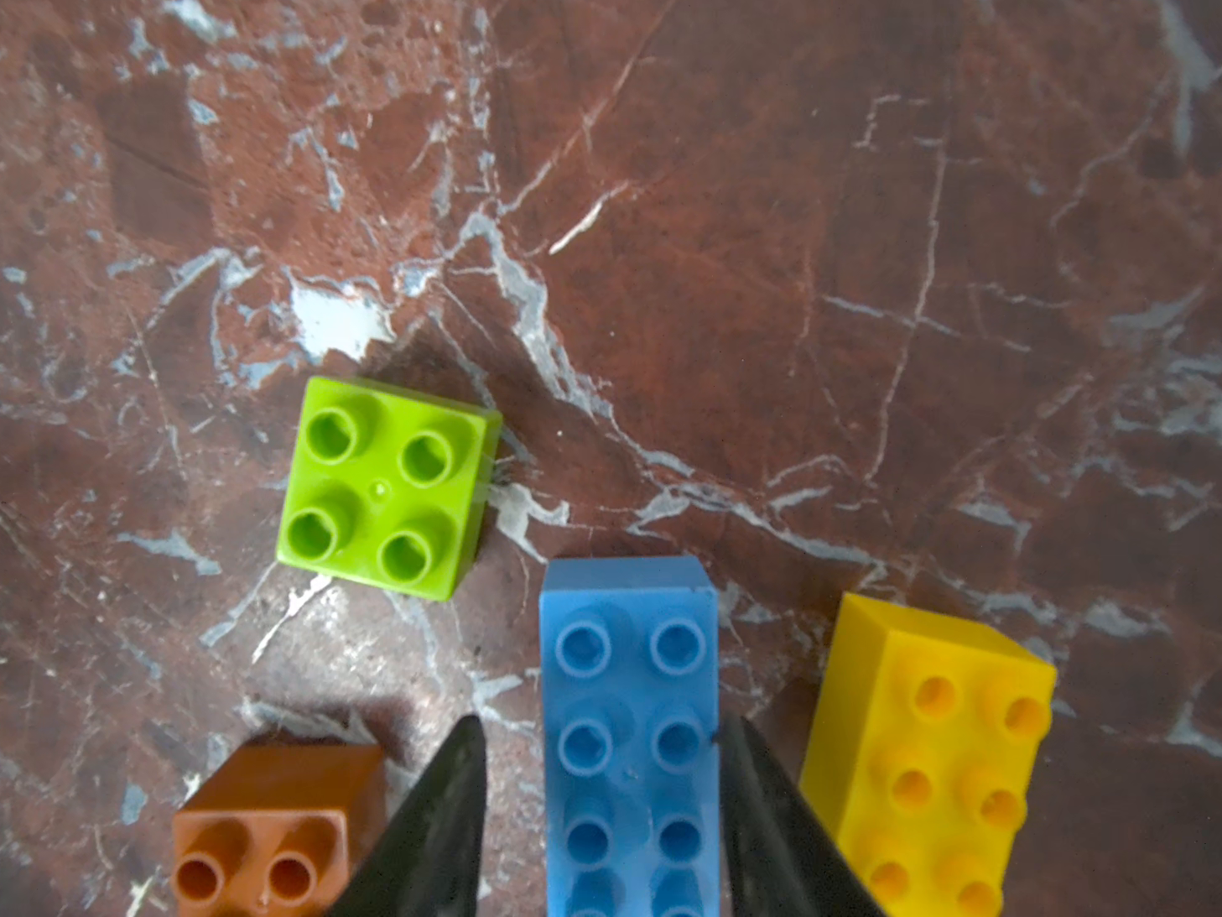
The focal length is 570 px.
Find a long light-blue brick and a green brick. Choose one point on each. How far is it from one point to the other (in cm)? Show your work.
Long light-blue brick: at (629, 652), depth: about 9.7 cm
Green brick: at (382, 484), depth: about 9.8 cm
Difference across the image: about 5.0 cm
Depth difference = 9.8 - 9.7 = 0.1 cm
Total distance = sqrt(difference across the image^2 + depth difference^2) = sqrt(5.0^2 + 0.1^2) = 5.0 cm
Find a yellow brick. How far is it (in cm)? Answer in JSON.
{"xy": [938, 747], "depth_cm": 10.2}
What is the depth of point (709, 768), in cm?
9.8
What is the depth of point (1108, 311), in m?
0.117
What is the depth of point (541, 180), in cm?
11.5
